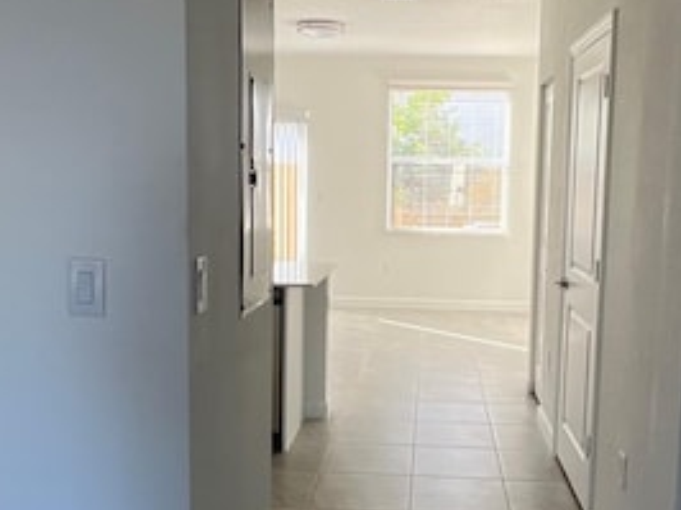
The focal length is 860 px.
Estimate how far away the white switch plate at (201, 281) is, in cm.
180.1
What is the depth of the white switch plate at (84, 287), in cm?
170.1
